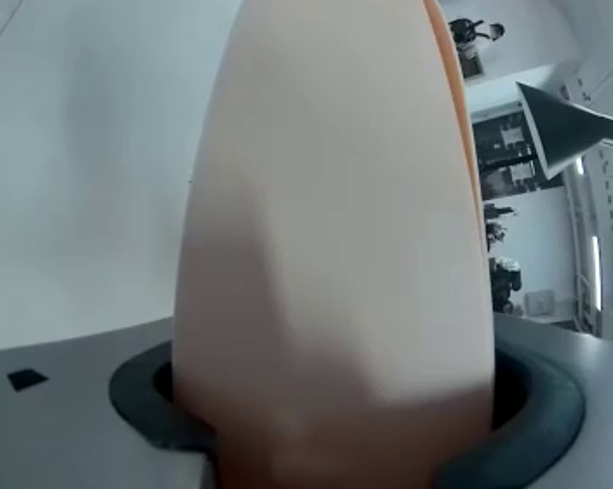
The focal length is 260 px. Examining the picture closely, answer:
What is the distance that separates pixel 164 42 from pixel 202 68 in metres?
0.049

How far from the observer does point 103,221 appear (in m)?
0.190

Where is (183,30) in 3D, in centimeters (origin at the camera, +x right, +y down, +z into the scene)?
(-14.0, -21.5, 20.8)

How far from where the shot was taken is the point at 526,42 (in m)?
2.183

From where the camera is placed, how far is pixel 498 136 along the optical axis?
4.116m

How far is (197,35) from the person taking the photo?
0.221 metres

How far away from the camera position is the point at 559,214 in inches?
135.66

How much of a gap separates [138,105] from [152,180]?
6.9cm

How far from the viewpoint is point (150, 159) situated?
0.700 ft

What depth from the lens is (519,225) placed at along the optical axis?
394.5 centimetres

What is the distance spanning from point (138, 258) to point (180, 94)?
6.24 inches

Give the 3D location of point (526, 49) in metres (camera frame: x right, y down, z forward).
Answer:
(3.100, -2.580, 2.227)

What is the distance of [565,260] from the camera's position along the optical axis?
3595 millimetres

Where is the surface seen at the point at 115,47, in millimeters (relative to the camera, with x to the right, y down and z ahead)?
(-177, -159, 166)

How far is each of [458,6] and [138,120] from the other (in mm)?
4805

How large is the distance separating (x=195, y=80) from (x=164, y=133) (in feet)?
0.228

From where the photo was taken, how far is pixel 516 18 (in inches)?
83.17

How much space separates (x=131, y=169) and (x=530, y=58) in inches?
179.14
